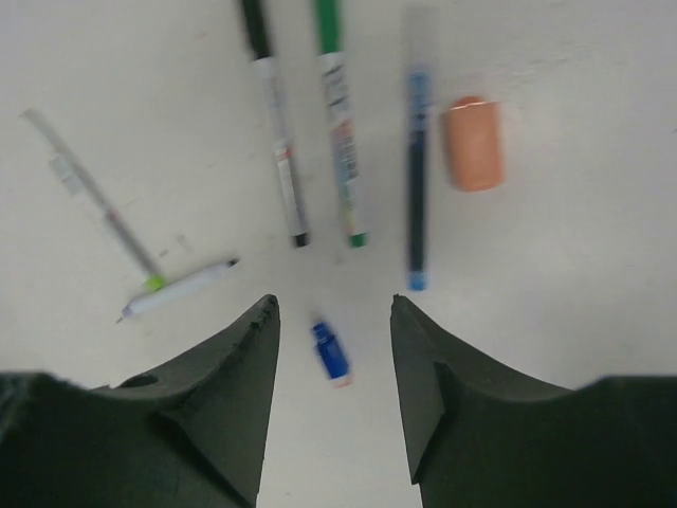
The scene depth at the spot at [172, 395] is 2.4 in.
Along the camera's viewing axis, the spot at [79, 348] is 11.5 in out.
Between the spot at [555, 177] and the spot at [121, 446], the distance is 8.6 in.
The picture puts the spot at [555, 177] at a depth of 8.1 in.
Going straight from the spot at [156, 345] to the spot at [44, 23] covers 8.0 in.
